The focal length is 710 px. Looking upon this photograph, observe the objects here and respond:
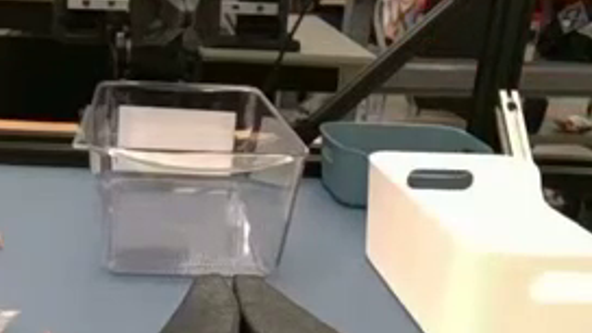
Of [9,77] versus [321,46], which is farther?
[9,77]

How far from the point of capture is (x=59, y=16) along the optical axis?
551 millimetres

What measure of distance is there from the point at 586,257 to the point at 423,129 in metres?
0.366

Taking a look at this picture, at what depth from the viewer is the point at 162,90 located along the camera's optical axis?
68.8 centimetres

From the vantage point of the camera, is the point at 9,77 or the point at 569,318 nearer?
the point at 569,318

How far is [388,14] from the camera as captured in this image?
8.230ft

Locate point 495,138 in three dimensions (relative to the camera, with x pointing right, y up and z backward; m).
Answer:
(0.205, 0.028, -0.796)

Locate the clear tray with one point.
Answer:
(188, 175)

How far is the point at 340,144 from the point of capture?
29.91 inches

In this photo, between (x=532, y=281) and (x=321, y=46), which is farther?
(x=321, y=46)

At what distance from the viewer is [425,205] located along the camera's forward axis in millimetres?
477

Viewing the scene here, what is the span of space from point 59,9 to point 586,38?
732 mm

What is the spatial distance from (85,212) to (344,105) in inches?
12.03

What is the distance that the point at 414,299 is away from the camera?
492 millimetres

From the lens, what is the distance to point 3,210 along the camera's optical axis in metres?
0.593

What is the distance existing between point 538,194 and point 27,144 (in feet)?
1.631

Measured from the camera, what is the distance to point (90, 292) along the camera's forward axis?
47.2 centimetres

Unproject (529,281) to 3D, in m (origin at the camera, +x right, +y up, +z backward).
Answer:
(0.131, -0.067, -0.430)
